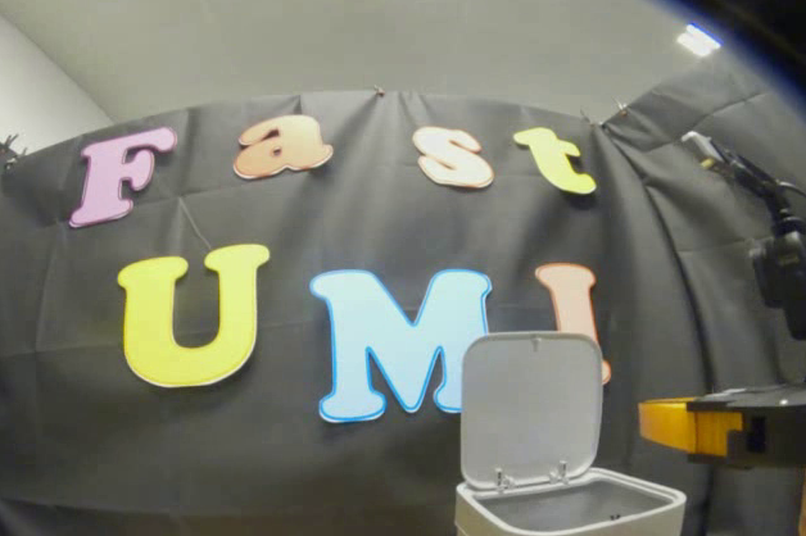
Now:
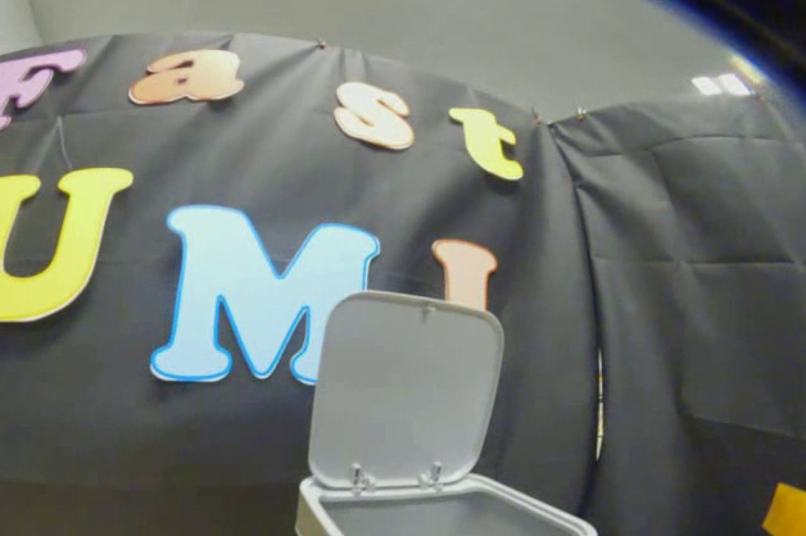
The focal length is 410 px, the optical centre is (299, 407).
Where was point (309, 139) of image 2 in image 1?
[406, 193]
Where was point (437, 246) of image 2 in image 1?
[539, 272]
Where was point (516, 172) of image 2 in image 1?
[589, 184]
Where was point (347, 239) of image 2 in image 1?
[462, 281]
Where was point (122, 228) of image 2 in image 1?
[270, 297]
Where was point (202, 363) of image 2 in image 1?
[361, 405]
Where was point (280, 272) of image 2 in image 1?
[412, 320]
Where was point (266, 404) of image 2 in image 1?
[419, 432]
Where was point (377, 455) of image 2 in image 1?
[514, 461]
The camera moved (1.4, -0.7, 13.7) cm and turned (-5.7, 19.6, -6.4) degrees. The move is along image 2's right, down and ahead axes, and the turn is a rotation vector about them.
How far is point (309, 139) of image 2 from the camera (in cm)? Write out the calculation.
Same point in image 1: (406, 193)
Lens distortion: too large to triangulate
Depth ≈ 71.9 cm
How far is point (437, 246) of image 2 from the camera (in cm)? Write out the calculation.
Same point in image 1: (539, 272)
Lens distortion: too large to triangulate
Depth ≈ 81.9 cm
